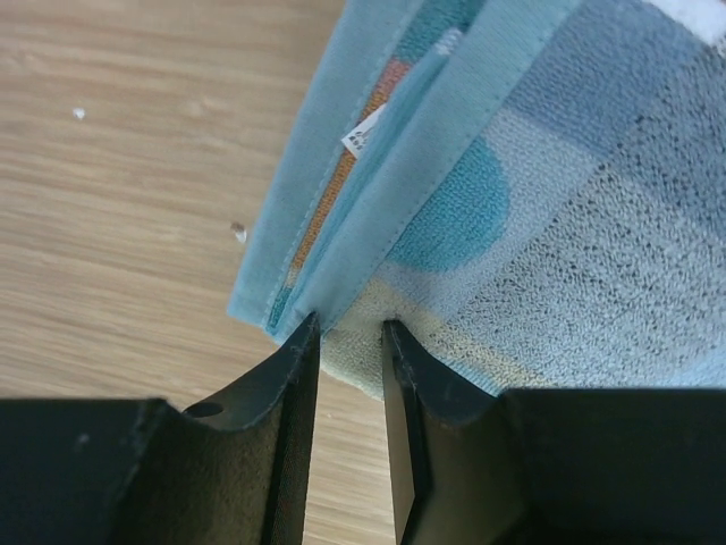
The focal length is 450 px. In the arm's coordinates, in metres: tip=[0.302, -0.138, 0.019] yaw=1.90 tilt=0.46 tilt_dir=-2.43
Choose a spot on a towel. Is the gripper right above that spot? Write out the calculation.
Towel: pixel (500, 178)
Where the gripper would land: (354, 328)
Offset right in the image ~ 0.041 m
Offset up in the image ~ 0.053 m
Image right, in the arm's axes = (cos(yaw), sin(yaw)) = (cos(1.90), sin(1.90)) = (-0.323, 0.946)
Image up, in the arm's axes = (-sin(yaw), cos(yaw)) = (-0.946, -0.323)
Move = offset right * image right + offset up * image up = 0.041 * (-0.323, 0.946) + 0.053 * (-0.946, -0.323) = (-0.063, 0.022) m
Target = tip + move = (0.302, -0.138) + (-0.063, 0.022) = (0.239, -0.116) m
Length of the move = sqrt((-0.063)**2 + 0.022**2) = 0.067 m
Lined up (within 0.02 m)? 0.067 >= 0.02, so no
